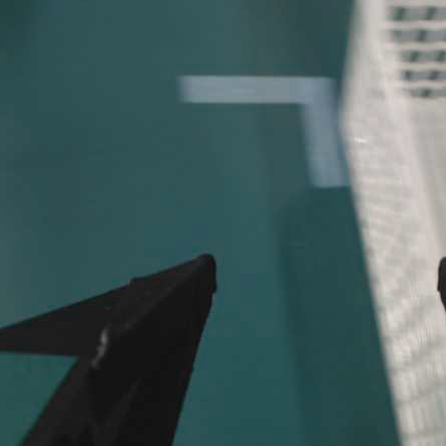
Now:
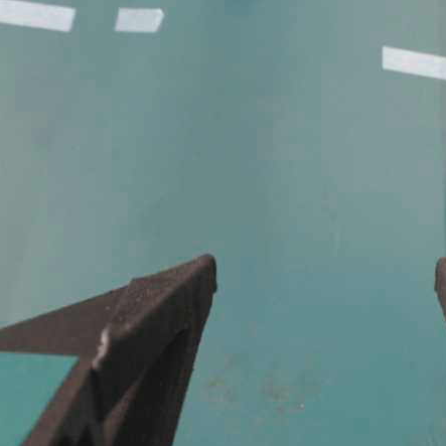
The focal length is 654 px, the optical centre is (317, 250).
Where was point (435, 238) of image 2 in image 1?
[265, 290]
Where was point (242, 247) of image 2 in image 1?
hidden
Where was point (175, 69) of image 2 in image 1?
out of view
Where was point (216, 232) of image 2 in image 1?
hidden
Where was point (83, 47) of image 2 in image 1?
out of view
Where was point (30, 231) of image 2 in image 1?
out of view
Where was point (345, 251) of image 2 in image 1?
hidden
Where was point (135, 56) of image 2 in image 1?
out of view
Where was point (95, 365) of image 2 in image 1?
on the gripper
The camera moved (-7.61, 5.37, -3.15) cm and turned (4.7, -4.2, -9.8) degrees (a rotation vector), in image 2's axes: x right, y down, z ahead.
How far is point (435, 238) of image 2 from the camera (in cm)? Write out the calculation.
Same point in image 1: (265, 290)
Lens distortion: small
With the camera's turn undone = (265, 290) rotated by (-4.7, 4.2, 9.8) degrees = (302, 338)
Shift in x = 302 - 435 = -133 px
Pixels from centre = 302 - 317 = -15 px
Depth = (focal length × move right - pixels from centre × move ahead) / shift = (654 × (-7.61) - (-15) × (-3.15)) / (-133) = (-4976.94 - 47.25) / (-133) = -5024.19 / (-133) = 37.8 cm
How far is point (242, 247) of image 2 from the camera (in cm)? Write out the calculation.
Same point in image 1: hidden, so can't triangulate
Depth ≈ 35.5 cm
